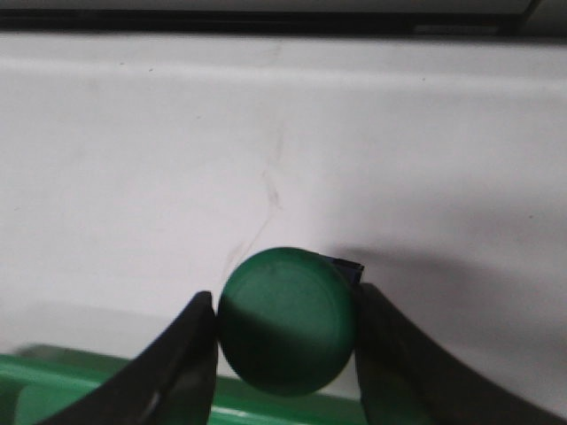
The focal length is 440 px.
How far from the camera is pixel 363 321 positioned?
0.101 m

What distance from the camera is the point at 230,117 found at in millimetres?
233

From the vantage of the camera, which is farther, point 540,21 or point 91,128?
point 91,128

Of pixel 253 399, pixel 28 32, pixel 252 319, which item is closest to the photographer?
pixel 252 319

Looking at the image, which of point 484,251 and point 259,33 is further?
point 259,33

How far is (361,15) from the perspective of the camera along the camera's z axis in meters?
0.222

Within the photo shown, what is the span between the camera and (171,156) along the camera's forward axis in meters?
0.237

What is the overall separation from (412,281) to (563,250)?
0.224ft

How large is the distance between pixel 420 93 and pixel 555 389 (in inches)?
5.85

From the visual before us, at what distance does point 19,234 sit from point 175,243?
0.302 ft

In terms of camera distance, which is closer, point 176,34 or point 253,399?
point 253,399

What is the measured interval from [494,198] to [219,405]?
0.157 meters

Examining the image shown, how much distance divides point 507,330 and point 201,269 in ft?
0.488

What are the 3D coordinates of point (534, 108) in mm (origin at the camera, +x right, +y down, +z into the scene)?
(120, -44, 208)

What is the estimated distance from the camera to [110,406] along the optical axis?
6.6 centimetres

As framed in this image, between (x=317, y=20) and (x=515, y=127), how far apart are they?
0.363ft

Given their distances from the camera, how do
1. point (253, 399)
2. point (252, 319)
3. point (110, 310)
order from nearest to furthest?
point (252, 319) < point (253, 399) < point (110, 310)

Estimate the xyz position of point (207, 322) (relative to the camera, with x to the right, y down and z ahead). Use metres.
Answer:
(-0.016, 0.027, 0.098)

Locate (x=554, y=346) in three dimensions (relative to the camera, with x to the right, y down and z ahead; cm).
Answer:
(12.2, 6.5, 19.7)

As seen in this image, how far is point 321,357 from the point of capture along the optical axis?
10.9 centimetres

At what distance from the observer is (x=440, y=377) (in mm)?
72

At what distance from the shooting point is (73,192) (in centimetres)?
24.4

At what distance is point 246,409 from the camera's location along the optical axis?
191 millimetres
